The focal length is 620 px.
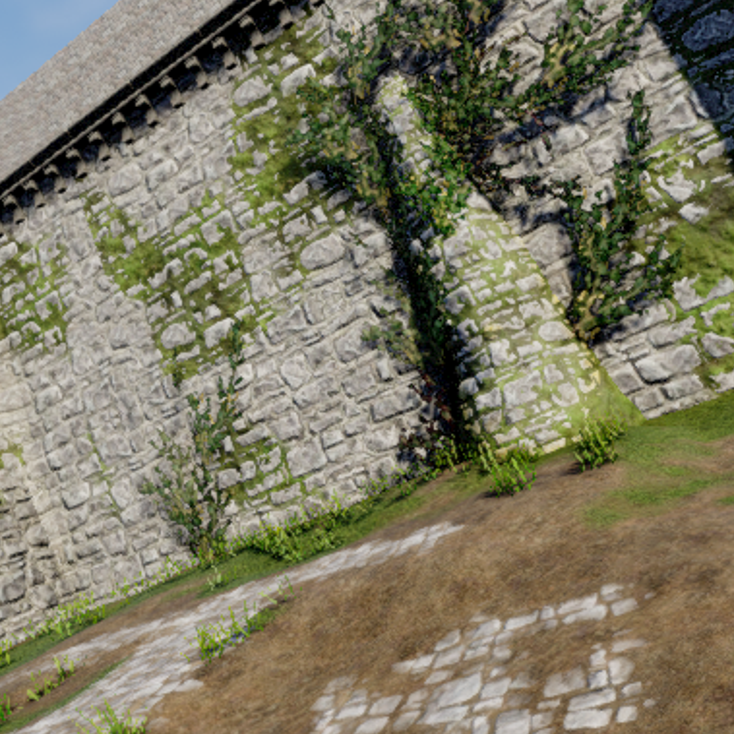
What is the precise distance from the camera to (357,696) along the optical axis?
6.90 meters

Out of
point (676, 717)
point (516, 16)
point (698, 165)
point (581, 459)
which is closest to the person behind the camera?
point (676, 717)

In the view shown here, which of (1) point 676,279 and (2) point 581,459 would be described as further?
(1) point 676,279

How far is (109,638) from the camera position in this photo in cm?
1284

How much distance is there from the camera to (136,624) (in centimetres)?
1311

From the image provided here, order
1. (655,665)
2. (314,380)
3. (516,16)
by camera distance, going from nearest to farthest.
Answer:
(655,665) → (516,16) → (314,380)

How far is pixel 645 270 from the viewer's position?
40.9 ft

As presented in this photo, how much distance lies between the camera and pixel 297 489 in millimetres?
16444

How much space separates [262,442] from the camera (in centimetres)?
1677

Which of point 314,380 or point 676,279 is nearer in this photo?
point 676,279

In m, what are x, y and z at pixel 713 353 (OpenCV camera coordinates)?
(6.87, -0.34, 12.15)

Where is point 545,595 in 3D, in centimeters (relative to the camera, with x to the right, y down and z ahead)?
(191, 235, 701)

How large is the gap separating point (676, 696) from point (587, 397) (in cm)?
836

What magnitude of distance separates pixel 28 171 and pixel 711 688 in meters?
21.3

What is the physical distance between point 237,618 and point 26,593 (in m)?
11.5

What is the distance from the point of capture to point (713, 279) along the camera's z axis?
12.0 metres

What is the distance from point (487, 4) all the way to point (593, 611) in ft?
40.5

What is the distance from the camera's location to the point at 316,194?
15.5m

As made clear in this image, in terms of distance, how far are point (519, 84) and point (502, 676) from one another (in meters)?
11.8

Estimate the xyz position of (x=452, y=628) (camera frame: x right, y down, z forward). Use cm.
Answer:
(95, 278, 734)

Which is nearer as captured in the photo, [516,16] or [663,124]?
[663,124]

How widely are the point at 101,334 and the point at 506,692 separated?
1645 centimetres

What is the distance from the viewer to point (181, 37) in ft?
53.1
